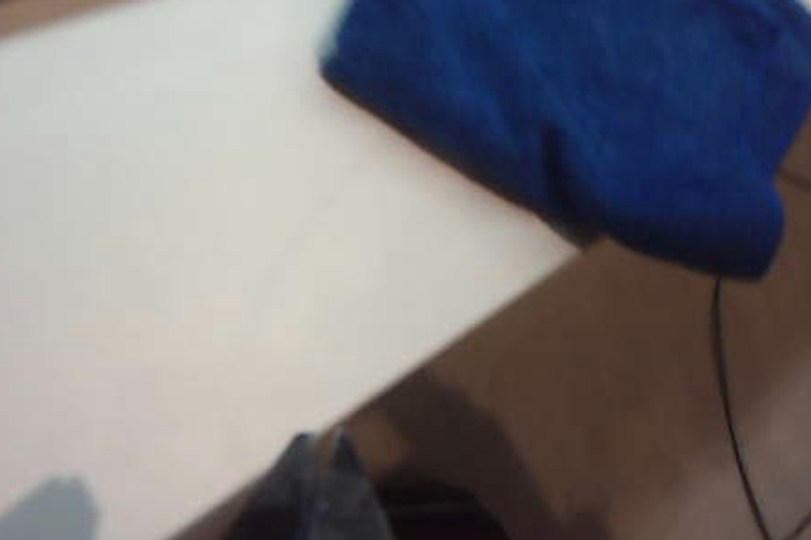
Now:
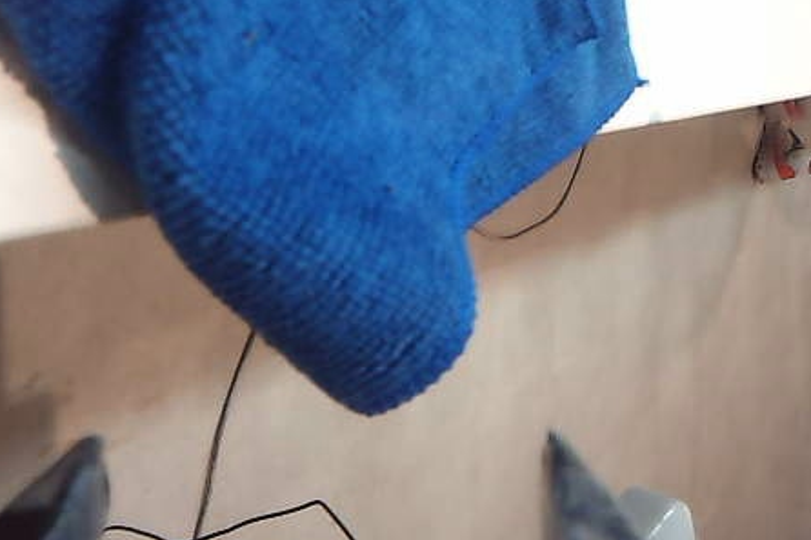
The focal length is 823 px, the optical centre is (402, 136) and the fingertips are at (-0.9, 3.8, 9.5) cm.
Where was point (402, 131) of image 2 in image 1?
[696, 142]
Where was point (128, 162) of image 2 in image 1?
[579, 213]
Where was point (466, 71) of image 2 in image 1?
[712, 94]
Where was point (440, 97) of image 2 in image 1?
[706, 114]
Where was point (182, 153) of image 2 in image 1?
[600, 196]
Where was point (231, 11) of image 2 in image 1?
[583, 135]
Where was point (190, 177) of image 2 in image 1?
[608, 203]
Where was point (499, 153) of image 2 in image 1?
[763, 120]
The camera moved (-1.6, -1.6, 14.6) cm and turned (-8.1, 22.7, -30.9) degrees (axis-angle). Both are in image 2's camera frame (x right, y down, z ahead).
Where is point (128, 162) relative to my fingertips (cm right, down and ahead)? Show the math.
Match in image 1: (579, 213)
Lens distortion: small
With the camera's turn undone = (579, 213) rotated by (8.1, -22.7, 30.9) degrees = (230, 93)
Disparity in x = 230 − 128 = 102 px
Pixels from centre = 230 − 402 = -172 px
Depth = (focal length × move right − pixels from centre × move ahead) ÷ disparity = (823 × (-1.6) − (-172) × 14.6) ÷ 102 = (-1316.8 − (-2511.2)) ÷ 102 = 1194.4 ÷ 102 = 11.7 cm
Right of the camera = (x − centre x) × depth ÷ focal length = (128 − 402) × 11.7 ÷ 823 = -3.9 cm
Down from the camera = (y − centre y) × depth ÷ focal length = (162 − 136) × 11.7 ÷ 823 = 0.4 cm
From the fingertips = (right, down, depth) − fingertips = (-3.9, 0.4, 11.7) − (-0.9, 3.8, 9.5) = (-3.0, -3.4, 2.2) cm
Between the fingers? no
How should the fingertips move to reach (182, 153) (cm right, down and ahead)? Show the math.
Match in image 1: (600, 196)
Lens distortion: small
With the camera's turn undone = (600, 196) rotated by (8.1, -22.7, 30.9) degrees = (257, 89)
Disparity in x = 257 − 182 = 75 px
Pixels from centre = 257 − 402 = -145 px
Depth = (focal length × move right − pixels from centre × move ahead) ÷ disparity = (823 × (-1.6) − (-145) × 14.6) ÷ 75 = (-1316.8 − (-2117)) ÷ 75 = 800.2 ÷ 75 = 10.7 cm
Right of the camera = (x − centre x) × depth ÷ focal length = (182 − 402) × 10.7 ÷ 823 = -2.9 cm
Down from the camera = (y − centre y) × depth ÷ focal length = (153 − 136) × 10.7 ÷ 823 = 0.2 cm
From the fingertips = (right, down, depth) − fingertips = (-2.9, 0.2, 10.7) − (-0.9, 3.8, 9.5) = (-2.0, -3.6, 1.2) cm
Between the fingers? no
